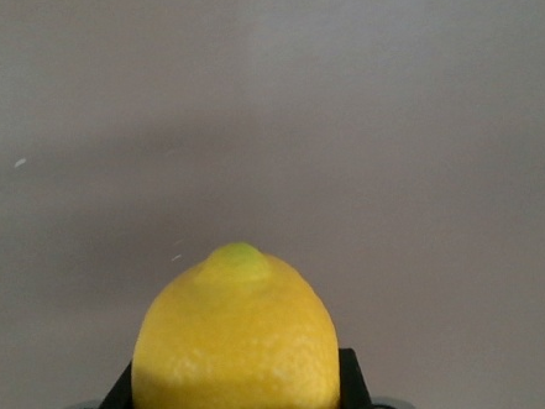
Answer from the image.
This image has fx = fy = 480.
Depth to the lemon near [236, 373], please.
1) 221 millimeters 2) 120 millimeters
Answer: 2) 120 millimeters
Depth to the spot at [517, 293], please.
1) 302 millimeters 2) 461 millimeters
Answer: 2) 461 millimeters
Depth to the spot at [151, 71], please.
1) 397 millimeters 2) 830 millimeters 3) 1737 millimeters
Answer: 1) 397 millimeters
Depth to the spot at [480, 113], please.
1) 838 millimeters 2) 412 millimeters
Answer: 2) 412 millimeters
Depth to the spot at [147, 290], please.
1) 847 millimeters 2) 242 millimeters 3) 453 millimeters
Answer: 3) 453 millimeters
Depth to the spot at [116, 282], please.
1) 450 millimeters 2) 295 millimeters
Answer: 1) 450 millimeters
